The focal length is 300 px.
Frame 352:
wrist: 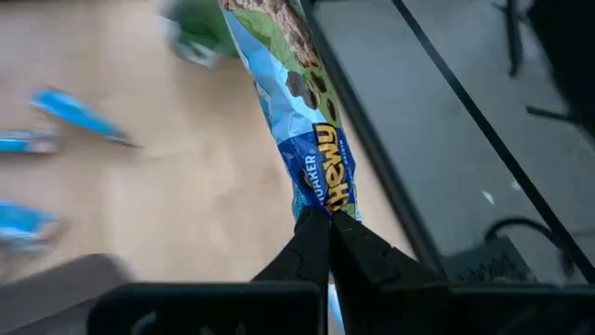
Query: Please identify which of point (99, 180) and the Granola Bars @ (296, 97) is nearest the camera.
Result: the Granola Bars @ (296, 97)
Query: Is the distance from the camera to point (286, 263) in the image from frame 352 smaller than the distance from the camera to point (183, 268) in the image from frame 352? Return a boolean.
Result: true
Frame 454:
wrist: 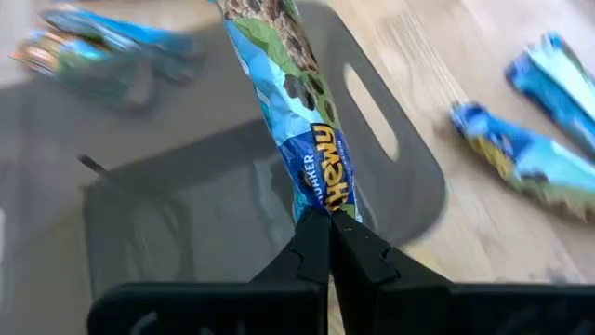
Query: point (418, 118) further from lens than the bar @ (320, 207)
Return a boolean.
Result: true
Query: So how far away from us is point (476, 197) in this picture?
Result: 19.3cm
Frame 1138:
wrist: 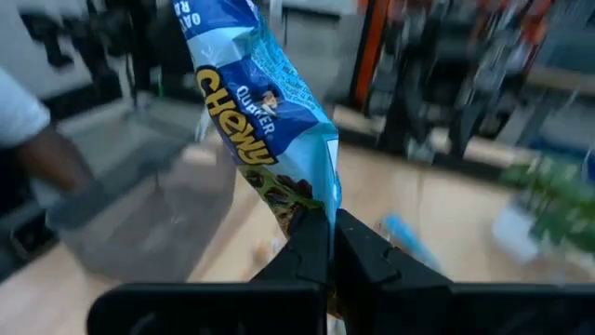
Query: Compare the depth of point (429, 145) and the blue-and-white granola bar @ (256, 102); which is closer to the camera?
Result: the blue-and-white granola bar @ (256, 102)
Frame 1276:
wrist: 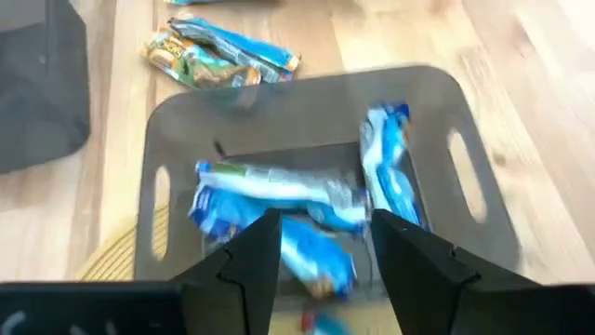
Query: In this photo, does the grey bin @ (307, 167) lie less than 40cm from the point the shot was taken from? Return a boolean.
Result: true
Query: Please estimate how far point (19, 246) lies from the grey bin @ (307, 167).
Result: 24.2cm
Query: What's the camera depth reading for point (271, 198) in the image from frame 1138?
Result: 10.8cm
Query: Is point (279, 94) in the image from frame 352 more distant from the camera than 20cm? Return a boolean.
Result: false
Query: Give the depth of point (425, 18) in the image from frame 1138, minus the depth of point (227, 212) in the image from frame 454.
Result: 21.0cm
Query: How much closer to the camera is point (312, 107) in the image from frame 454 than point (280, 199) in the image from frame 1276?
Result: 11.0cm
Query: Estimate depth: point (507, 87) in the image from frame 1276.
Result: 27.3cm
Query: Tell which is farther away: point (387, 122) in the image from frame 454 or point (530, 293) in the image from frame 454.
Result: point (387, 122) in the image from frame 454
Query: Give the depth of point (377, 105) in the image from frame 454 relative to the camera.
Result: 22.4cm
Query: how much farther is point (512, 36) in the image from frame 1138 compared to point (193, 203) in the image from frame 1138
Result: 124.5cm
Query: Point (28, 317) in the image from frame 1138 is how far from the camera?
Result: 28.6cm
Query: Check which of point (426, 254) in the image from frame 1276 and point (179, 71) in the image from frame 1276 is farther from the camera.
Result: point (179, 71) in the image from frame 1276
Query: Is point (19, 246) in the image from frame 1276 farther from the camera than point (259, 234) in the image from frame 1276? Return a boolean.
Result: true
